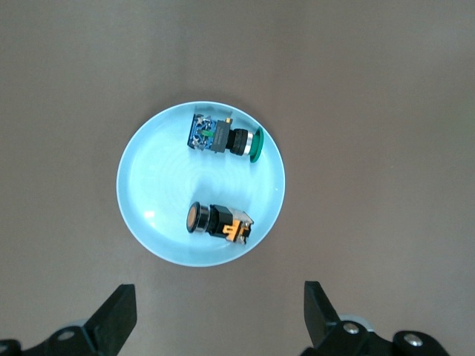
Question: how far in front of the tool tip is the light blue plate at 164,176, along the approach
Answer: ~6.4 inches

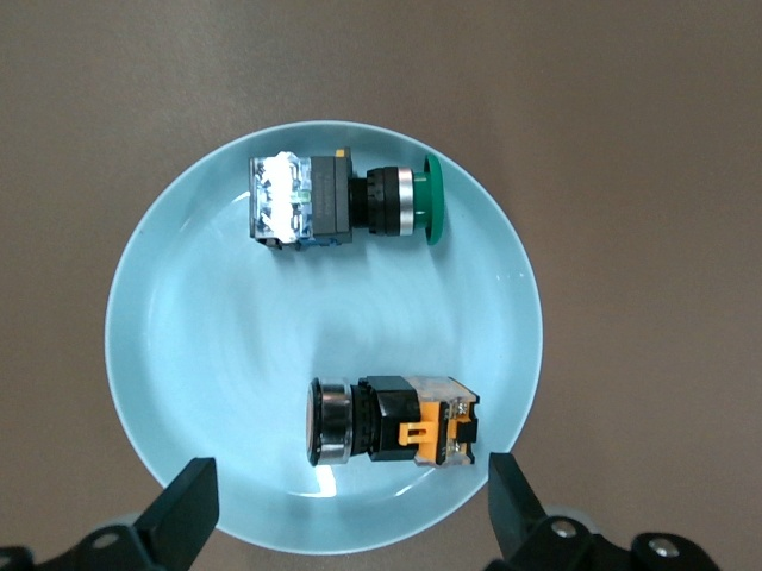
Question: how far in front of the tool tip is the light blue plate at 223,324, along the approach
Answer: ~1.9 inches

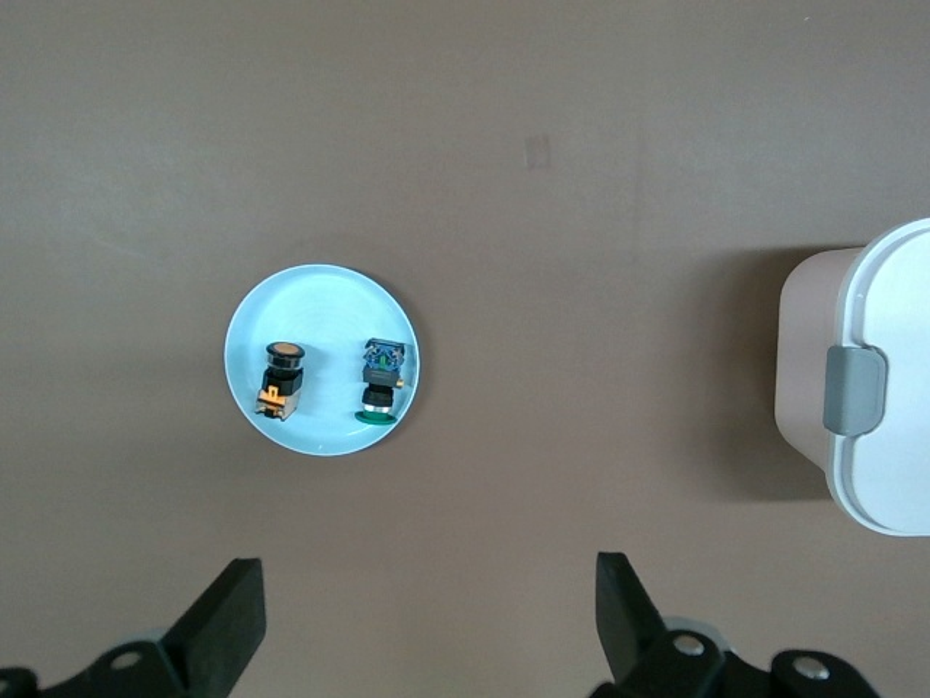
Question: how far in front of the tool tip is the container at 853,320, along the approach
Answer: ~9.3 inches

